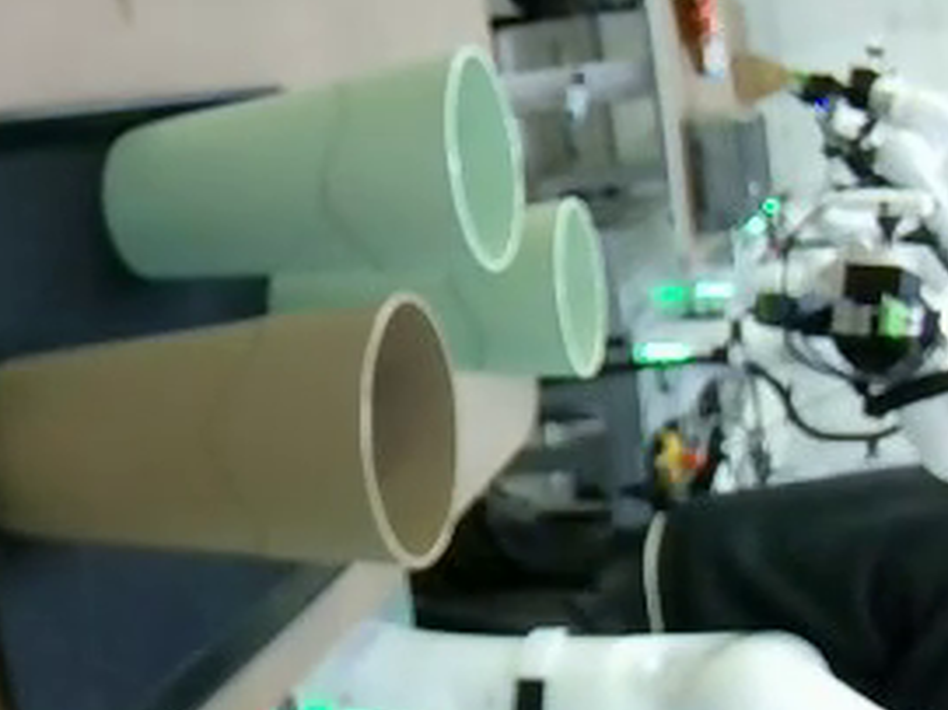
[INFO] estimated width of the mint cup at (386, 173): 7.1 cm
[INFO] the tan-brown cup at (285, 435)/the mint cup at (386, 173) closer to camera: The tan-brown cup
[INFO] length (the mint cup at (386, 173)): 17.5 cm
